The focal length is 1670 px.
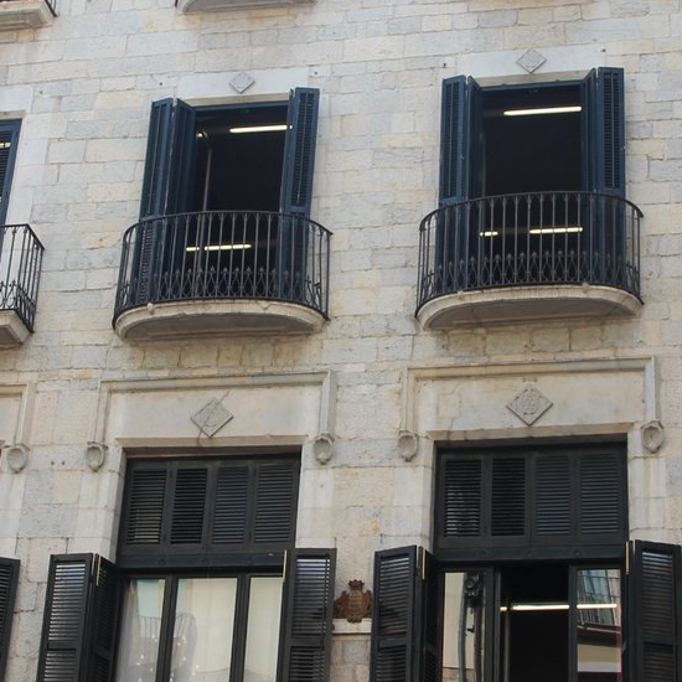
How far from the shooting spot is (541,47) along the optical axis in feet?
60.9

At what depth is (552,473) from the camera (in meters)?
16.5

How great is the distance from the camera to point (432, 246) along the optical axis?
17406 mm

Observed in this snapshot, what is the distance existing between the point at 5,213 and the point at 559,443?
6.80 metres

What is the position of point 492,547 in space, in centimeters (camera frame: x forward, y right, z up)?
(1620, 147, -200)

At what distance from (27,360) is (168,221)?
2.10 metres

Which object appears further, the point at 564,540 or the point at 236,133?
the point at 236,133

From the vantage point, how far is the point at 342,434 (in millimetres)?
16764

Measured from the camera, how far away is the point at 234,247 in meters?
17.9

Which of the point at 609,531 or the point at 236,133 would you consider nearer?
the point at 609,531

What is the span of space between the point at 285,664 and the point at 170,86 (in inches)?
282

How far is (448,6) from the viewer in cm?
1903

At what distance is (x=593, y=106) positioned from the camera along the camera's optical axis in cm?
1787

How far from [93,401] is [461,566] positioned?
422 centimetres

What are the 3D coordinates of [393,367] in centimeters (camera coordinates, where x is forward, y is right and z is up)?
(1697, 53, -27)

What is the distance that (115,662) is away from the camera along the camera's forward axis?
54.3ft

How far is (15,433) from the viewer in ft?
57.2

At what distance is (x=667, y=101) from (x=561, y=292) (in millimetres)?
2861

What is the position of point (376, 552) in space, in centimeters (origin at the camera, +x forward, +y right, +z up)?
(1596, 34, -202)

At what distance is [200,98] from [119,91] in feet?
3.21
